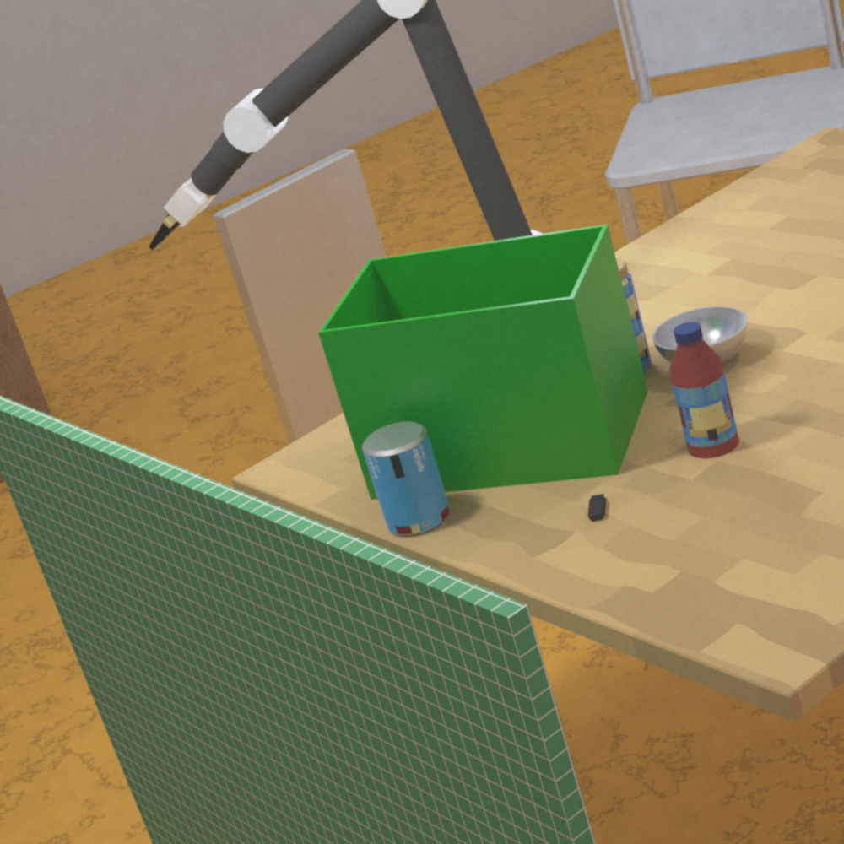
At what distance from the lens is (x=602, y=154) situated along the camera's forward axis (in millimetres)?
5097

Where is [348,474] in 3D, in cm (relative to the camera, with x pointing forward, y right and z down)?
(236.0, -8.8, 6.4)

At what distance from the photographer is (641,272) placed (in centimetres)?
267.9

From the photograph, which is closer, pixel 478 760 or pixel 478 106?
pixel 478 760

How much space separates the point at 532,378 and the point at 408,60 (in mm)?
3790

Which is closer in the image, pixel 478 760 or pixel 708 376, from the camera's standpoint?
pixel 478 760

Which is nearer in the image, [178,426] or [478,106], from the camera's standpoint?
[478,106]

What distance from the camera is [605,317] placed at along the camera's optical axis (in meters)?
2.20

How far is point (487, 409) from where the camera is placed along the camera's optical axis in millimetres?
2184

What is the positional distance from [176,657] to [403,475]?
0.32m

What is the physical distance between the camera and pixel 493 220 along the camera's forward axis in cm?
249.3

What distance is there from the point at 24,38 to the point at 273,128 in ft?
9.34

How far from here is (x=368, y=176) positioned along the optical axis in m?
5.46

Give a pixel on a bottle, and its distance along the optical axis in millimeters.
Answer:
[701, 395], 2123 millimeters

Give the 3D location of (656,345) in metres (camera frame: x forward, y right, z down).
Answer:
(2.354, 0.282, -0.092)

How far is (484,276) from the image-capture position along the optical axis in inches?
91.51

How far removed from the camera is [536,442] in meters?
2.19

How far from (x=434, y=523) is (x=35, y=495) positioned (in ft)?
1.48

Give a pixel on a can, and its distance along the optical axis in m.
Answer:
(406, 478), 2.144 m
